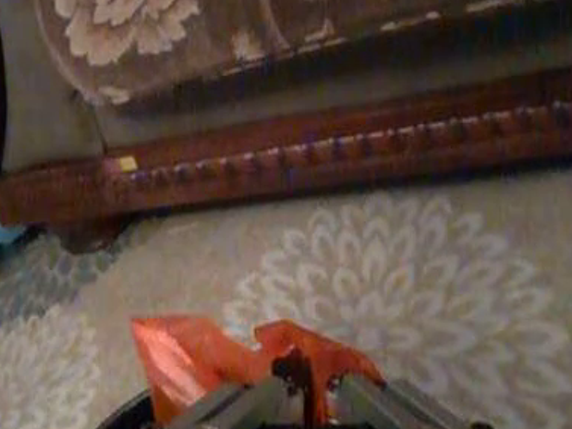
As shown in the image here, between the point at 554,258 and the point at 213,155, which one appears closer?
the point at 554,258

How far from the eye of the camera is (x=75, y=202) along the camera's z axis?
826 mm

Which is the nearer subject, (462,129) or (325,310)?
(462,129)

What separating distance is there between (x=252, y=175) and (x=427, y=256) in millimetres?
266

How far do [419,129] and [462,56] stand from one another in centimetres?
8.6

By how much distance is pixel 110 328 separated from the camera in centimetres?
78.2

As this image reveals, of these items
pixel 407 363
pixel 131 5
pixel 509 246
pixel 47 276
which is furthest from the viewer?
pixel 47 276

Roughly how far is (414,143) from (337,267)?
0.581ft

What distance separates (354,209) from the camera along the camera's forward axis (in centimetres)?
79.6

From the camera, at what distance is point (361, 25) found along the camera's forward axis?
1.689 ft

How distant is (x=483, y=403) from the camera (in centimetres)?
54.8

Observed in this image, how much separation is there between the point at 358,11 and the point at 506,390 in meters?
0.349

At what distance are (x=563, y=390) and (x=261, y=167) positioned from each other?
1.412 ft

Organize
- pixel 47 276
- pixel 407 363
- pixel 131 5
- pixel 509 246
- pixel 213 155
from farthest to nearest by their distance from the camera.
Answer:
pixel 47 276
pixel 213 155
pixel 509 246
pixel 407 363
pixel 131 5

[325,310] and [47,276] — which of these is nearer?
[325,310]

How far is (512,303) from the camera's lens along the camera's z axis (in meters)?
0.614

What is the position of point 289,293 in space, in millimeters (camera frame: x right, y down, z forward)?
(4, 87, 728)

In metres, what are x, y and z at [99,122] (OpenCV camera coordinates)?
(-0.291, -0.108, 0.757)

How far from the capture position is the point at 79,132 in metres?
0.766

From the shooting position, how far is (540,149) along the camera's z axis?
626 mm

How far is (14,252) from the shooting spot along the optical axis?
993 millimetres

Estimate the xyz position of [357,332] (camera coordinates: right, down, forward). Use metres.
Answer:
(0.093, 0.116, 0.652)

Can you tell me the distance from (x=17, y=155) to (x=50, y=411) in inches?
12.86
